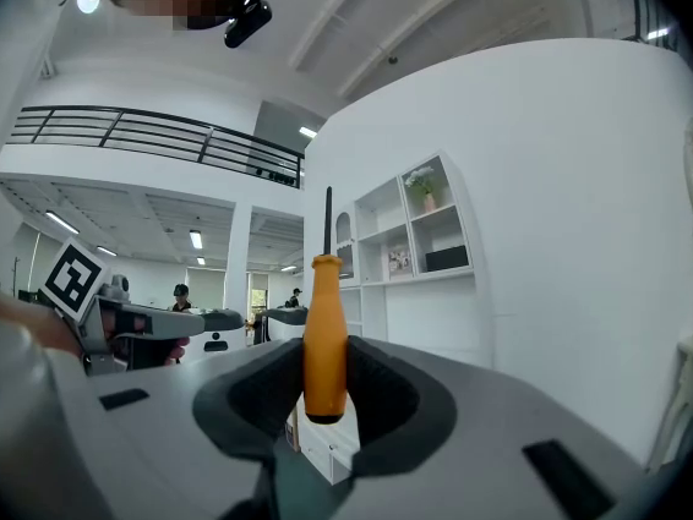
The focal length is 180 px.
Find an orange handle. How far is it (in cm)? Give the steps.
Position in the image: (325, 338)
Edges: (304, 339), (347, 339)
Size in pixels = 347 − 304 = 43 px
Physical size ≈ 2.5 cm
Distance from the camera = focal length × physical size / size in pixels = 180 × 2.5 / 43 = 10.5 cm
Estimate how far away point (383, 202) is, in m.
1.368
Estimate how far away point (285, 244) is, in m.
4.563
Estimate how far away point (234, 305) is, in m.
1.873
